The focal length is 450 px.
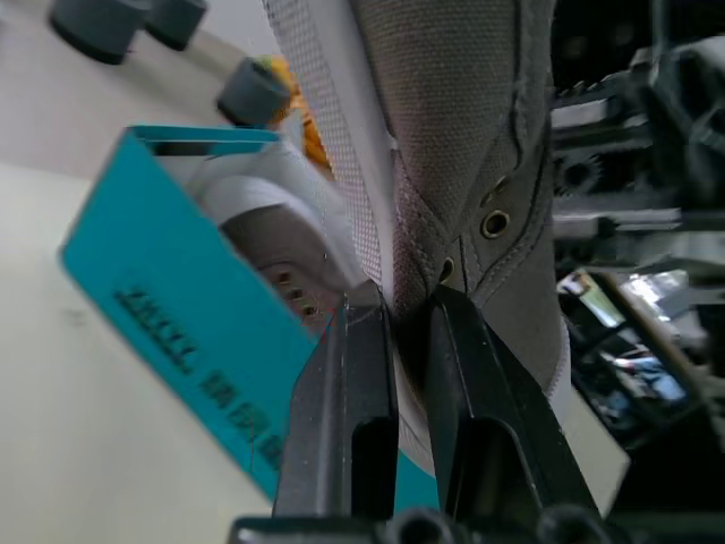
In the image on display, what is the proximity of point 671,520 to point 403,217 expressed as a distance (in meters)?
0.053

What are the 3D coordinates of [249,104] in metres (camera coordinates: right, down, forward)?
(-0.108, -0.163, 0.429)

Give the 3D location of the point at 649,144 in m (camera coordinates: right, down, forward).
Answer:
(0.079, -0.035, 0.119)

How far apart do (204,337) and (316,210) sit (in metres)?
0.098

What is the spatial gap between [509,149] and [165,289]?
15.8 cm

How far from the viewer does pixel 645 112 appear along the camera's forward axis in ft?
0.386

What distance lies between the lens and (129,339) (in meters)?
0.203

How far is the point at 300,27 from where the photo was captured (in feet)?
0.229

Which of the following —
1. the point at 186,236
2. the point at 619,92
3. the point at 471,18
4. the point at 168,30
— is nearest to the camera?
the point at 471,18

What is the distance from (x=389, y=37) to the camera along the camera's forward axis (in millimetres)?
65

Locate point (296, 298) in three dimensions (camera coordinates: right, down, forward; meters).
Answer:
(-0.034, 0.013, 0.235)

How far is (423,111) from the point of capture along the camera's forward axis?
6.8cm

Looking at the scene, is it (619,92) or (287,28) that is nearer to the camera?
(287,28)

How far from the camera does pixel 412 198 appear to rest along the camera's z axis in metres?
0.074

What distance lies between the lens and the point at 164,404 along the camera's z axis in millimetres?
197

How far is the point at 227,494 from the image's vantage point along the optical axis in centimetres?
18.9

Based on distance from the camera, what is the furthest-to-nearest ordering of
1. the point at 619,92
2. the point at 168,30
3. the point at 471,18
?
the point at 168,30, the point at 619,92, the point at 471,18

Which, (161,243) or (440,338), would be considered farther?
(161,243)

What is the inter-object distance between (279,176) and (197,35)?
14.78 inches

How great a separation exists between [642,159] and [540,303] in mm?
52

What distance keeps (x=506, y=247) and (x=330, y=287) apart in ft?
0.475

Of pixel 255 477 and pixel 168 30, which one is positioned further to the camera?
pixel 168 30

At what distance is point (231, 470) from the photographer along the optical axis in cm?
19.9
